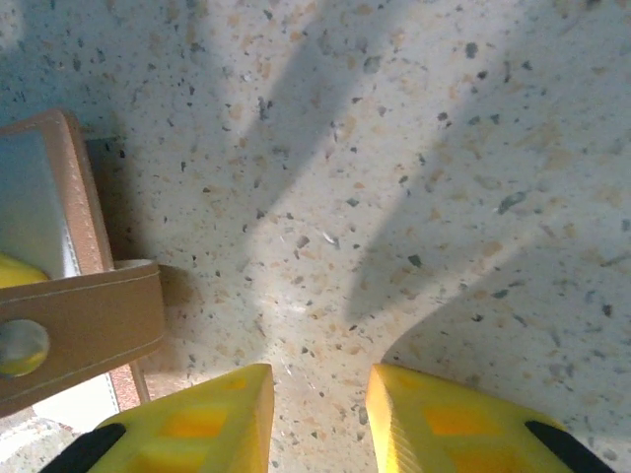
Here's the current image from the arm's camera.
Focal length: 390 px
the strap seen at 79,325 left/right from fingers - 5.4cm left
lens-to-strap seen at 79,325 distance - 8.5cm
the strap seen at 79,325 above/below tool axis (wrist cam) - 1.7cm up
